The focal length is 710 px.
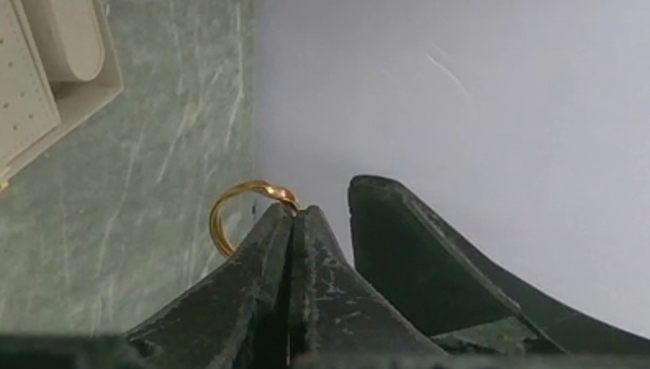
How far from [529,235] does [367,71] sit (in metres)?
0.251

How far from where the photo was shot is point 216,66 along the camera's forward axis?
697 mm

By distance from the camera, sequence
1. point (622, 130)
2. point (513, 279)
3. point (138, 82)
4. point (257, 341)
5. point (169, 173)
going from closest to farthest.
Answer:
1. point (257, 341)
2. point (513, 279)
3. point (138, 82)
4. point (169, 173)
5. point (622, 130)

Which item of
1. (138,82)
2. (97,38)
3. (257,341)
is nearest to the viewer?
(257,341)

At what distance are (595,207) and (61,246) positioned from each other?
518 millimetres

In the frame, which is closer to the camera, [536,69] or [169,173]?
[169,173]

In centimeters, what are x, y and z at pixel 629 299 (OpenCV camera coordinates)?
(31.3, 11.6, 73.3)

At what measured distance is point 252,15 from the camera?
2.507 ft

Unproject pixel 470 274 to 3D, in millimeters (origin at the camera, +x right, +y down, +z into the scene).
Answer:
(36, 22, 178)

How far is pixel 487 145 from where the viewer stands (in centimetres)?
76.0

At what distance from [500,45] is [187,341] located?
2.336 ft

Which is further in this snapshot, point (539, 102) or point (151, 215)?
point (539, 102)

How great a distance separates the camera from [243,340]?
0.258ft

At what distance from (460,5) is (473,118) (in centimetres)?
12.3

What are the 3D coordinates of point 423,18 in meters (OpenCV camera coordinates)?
(0.108, -0.182, 0.766)

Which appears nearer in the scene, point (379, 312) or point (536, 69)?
point (379, 312)

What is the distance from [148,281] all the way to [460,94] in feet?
1.248

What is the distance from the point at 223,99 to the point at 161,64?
0.394 ft

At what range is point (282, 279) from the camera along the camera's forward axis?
10.1 cm

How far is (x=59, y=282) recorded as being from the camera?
0.503 meters

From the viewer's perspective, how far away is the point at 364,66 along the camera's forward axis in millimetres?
796

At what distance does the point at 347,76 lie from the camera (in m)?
0.804

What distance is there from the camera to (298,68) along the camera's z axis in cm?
82.3
